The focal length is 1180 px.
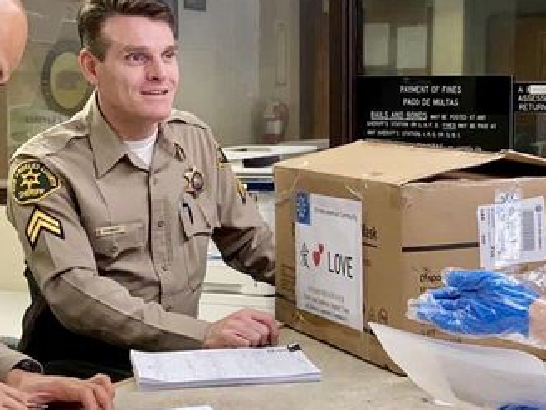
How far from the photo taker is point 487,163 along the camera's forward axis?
2.15 metres

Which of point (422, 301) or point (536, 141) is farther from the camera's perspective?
point (536, 141)

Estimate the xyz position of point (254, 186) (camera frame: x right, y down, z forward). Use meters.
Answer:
(-0.06, -0.06, 3.85)

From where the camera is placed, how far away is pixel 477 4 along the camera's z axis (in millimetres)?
3769

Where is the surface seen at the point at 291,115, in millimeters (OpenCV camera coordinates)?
(65, -314, 4146)

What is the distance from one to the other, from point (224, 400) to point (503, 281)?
0.52m

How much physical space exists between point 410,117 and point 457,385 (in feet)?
7.54

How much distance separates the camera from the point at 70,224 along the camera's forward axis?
266 centimetres

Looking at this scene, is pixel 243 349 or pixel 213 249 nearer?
pixel 243 349

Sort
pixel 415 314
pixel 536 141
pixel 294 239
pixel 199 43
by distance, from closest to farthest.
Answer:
pixel 415 314 → pixel 294 239 → pixel 536 141 → pixel 199 43

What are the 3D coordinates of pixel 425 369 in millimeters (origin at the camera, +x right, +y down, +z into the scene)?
(214, 230, 1642)

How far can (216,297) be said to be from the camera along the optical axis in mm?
3727

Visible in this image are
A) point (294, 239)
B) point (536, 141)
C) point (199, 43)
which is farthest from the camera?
point (199, 43)

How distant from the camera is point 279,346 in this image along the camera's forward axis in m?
2.39

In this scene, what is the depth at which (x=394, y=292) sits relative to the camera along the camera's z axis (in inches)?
83.4

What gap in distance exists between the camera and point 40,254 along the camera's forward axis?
8.61ft

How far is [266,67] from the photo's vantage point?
4205mm

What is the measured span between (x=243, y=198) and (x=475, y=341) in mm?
1053

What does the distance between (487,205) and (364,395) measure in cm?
41

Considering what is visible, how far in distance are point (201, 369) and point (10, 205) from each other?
802 mm

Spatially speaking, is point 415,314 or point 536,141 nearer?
point 415,314

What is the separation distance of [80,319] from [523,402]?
4.35 ft

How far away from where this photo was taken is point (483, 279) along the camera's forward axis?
6.56 ft
